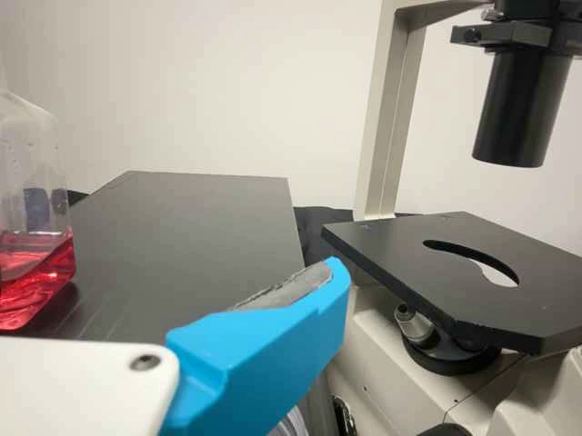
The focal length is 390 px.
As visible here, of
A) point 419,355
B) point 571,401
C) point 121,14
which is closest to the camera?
point 571,401

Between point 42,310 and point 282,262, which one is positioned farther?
point 282,262

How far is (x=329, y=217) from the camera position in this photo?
94.7 centimetres

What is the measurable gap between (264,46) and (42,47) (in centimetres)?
53.1

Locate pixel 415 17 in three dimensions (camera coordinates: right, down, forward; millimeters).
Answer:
(110, -179, 358)

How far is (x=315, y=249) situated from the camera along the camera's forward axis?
0.731 metres

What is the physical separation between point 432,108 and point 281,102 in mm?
391

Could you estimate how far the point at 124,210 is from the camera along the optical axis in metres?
0.441

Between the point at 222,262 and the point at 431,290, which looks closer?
the point at 431,290

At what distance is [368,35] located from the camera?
0.954 m

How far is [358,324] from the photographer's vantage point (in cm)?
37.5

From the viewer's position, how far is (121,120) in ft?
3.322

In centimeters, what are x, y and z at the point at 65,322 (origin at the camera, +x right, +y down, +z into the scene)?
(-13.6, 6.4, 24.0)

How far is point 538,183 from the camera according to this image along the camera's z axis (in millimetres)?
1095

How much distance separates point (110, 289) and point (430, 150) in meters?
0.959

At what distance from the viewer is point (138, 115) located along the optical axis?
3.300 ft

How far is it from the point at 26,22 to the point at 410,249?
1.064 meters

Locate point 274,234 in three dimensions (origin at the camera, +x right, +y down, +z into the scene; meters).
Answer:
(-0.018, 0.018, 0.398)

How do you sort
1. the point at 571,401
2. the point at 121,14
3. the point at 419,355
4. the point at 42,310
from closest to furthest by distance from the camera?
1. the point at 571,401
2. the point at 42,310
3. the point at 419,355
4. the point at 121,14

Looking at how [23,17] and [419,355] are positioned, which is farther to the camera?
[23,17]

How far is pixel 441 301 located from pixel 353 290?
0.474 ft

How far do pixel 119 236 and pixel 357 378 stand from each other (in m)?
0.262

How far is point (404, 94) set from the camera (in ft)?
1.274
